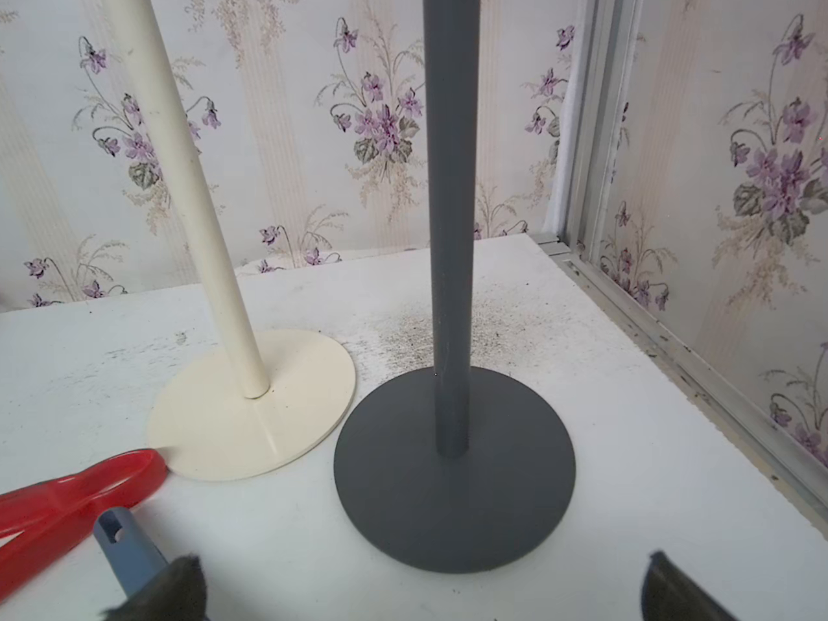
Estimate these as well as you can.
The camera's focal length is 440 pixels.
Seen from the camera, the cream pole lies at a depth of twenty-three centimetres.
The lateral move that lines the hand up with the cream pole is twelve centimetres left.
